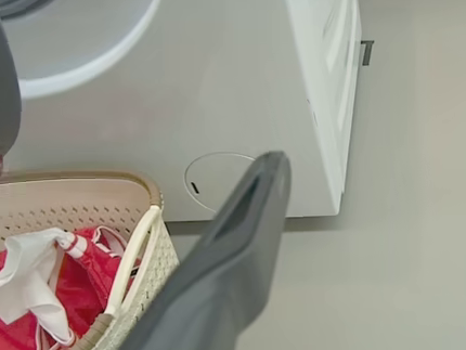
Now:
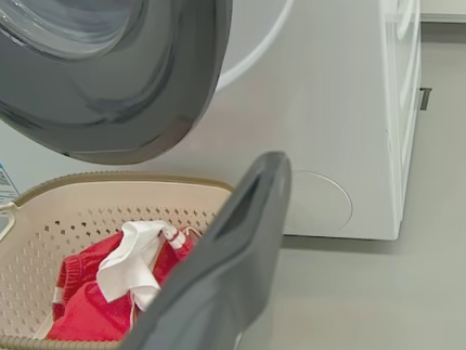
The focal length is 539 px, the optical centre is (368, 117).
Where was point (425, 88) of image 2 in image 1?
[366, 41]
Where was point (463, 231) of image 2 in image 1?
[411, 195]
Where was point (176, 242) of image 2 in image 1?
[75, 250]
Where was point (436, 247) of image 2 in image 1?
[383, 216]
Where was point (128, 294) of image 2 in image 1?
[29, 314]
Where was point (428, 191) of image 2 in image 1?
[373, 154]
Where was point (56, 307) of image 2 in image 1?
out of view
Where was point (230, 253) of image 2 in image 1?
on the gripper
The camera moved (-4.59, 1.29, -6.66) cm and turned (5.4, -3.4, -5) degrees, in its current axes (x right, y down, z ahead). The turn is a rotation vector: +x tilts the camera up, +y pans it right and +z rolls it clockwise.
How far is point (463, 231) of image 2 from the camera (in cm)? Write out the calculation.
Match in image 1: (411, 195)
Lens distortion: small
With the camera's turn undone = (411, 195) rotated by (-5.4, 3.4, 5) degrees = (435, 253)
Parallax in x = 435 - 463 = -28 px
Pixels from centre = 435 - 368 = 67 px
Depth = (focal length × move right - pixels from centre × move ahead) / parallax = (539 × (-4.59) - 67 × (-6.66)) / (-28) = (-2474.01 - (-446.22)) / (-28) = -2027.79 / (-28) = 72.4 cm
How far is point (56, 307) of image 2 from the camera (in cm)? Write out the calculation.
Match in image 1: out of view, so can't triangulate
Estimated depth ≈ 59.8 cm
